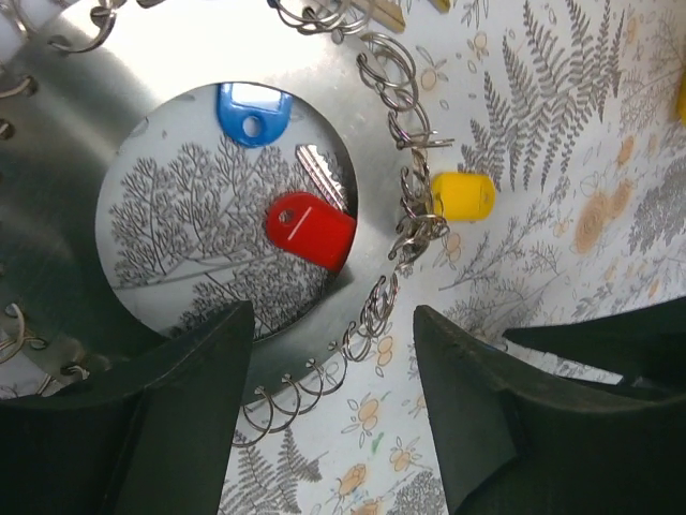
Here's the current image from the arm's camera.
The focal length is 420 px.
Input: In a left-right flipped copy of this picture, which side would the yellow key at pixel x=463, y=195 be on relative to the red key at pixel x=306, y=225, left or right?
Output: left
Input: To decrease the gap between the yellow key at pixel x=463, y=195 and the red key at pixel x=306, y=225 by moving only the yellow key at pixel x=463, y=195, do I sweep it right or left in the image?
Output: left
